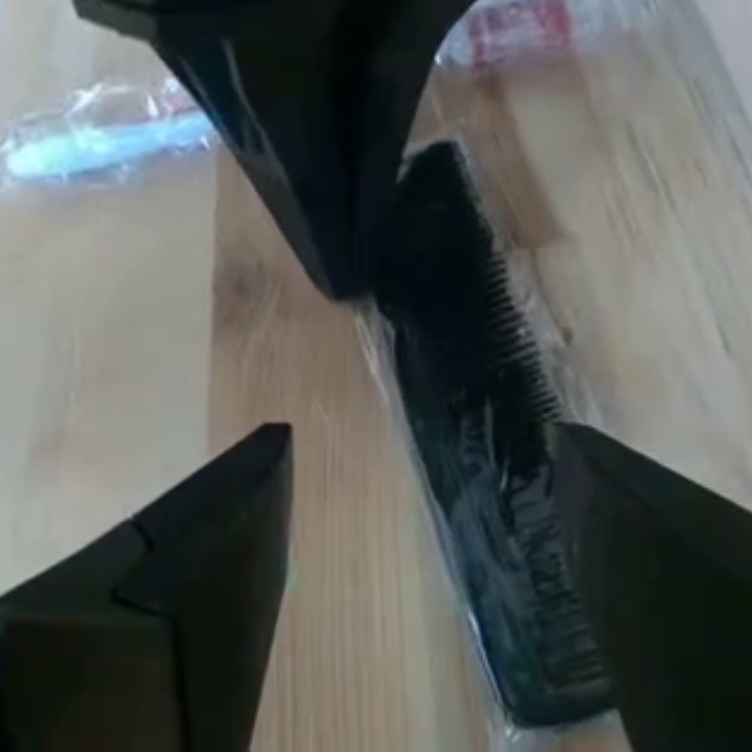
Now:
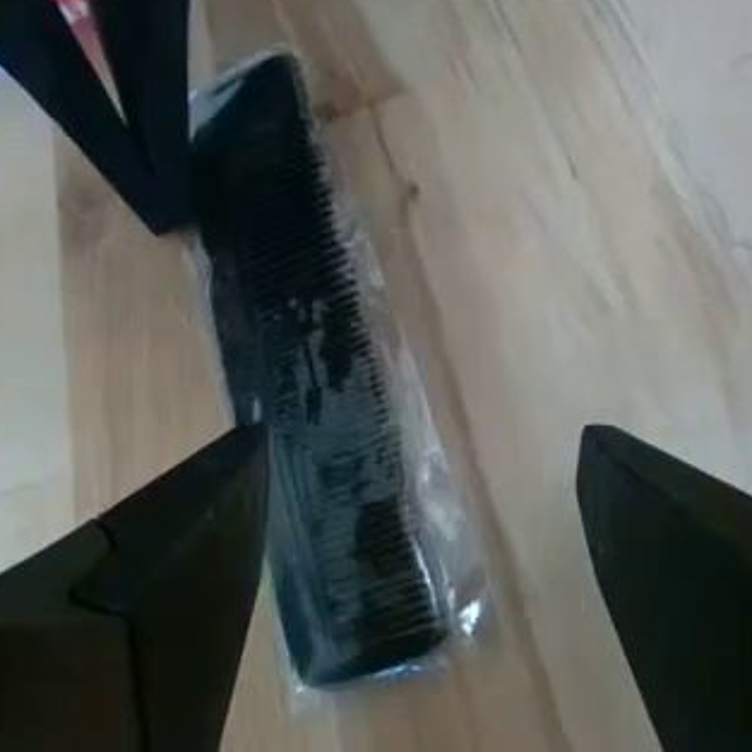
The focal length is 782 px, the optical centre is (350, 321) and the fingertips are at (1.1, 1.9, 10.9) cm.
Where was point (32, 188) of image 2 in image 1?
[191, 264]
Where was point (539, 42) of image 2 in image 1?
[699, 217]
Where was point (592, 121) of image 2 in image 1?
[747, 301]
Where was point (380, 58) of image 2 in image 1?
[543, 204]
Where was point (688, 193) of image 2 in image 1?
out of view
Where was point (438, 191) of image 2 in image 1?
[592, 341]
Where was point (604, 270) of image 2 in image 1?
out of view
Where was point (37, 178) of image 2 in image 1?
[196, 255]
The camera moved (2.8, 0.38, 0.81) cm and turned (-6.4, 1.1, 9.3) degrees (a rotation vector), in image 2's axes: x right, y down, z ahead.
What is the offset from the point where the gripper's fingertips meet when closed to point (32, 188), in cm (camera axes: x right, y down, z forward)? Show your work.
Match in image 1: (191, 264)
Lens distortion: small
With the camera's turn undone = (191, 264) rotated by (6.4, -1.1, -9.3) degrees = (159, 203)
Disparity in x = 159 - 32 = 127 px
Pixels from centre = 159 - 350 = -191 px
Depth = (focal length * move right - pixels from centre * move ahead) / disparity = (782 * 2.8 - (-191) * 0.81) / 127 = (2189.6 - (-154.71)) / 127 = 2344.31 / 127 = 18.5 cm
Right of the camera = (x - centre x) * depth / focal length = (32 - 350) * 18.5 / 782 = -7.5 cm
Down from the camera = (y - centre y) * depth / focal length = (188 - 321) * 18.5 / 782 = -3.1 cm
Offset = (right, down, depth) - fingertips = (-7.5, -3.1, 18.5) - (1.1, 1.9, 10.9) = (-8.6, -5.0, 7.6) cm
Would closing now pinch that exact spot? no
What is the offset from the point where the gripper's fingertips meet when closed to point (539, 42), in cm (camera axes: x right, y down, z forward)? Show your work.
Match in image 1: (699, 217)
Lens distortion: small
With the camera's turn undone = (699, 217) rotated by (6.4, -1.1, -9.3) degrees = (661, 73)
Disparity in x = 661 - 539 = 122 px
Pixels from centre = 661 - 350 = 311 px
Depth = (focal length * move right - pixels from centre * move ahead) / disparity = (782 * 2.8 - 311 * 0.81) / 122 = (2189.6 - 251.91) / 122 = 1937.69 / 122 = 15.9 cm
Right of the camera = (x - centre x) * depth / focal length = (539 - 350) * 15.9 / 782 = 3.8 cm
Down from the camera = (y - centre y) * depth / focal length = (42 - 321) * 15.9 / 782 = -5.7 cm
Offset = (right, down, depth) - fingertips = (3.8, -5.7, 15.9) - (1.1, 1.9, 10.9) = (2.7, -7.6, 5.0) cm
Would closing now pinch that exact spot? no
